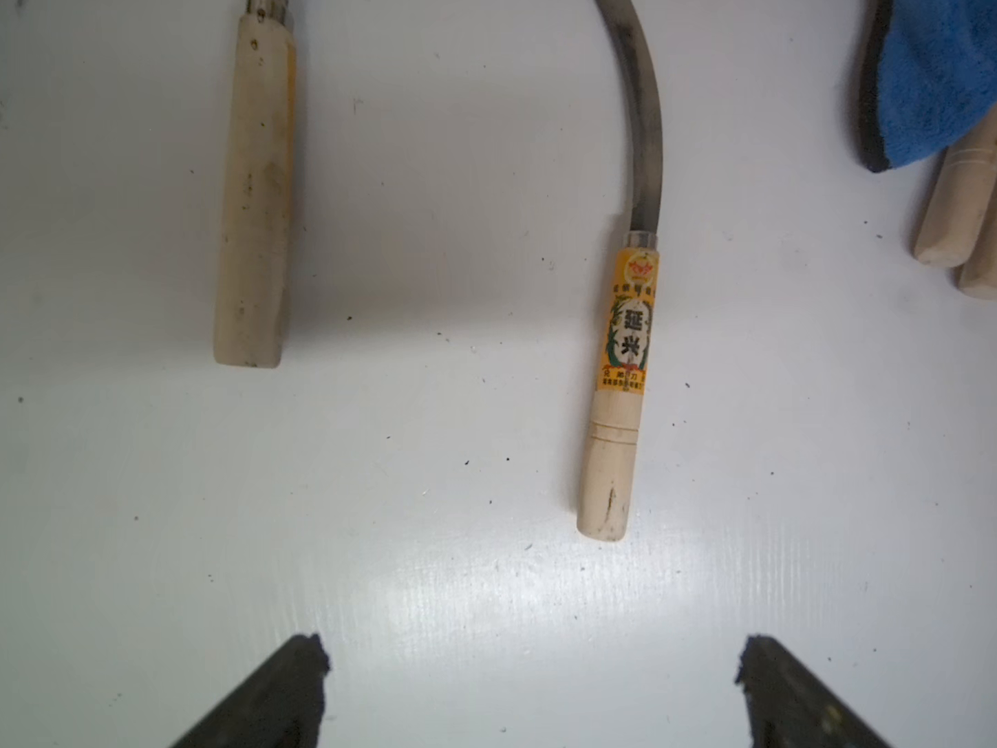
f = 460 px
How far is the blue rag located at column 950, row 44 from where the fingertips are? 12.0 in
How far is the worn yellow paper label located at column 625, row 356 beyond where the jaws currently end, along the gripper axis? 5.3 in
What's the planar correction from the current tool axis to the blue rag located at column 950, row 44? 7.6 in to the right and 5.1 in up
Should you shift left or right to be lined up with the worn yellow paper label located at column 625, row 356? right
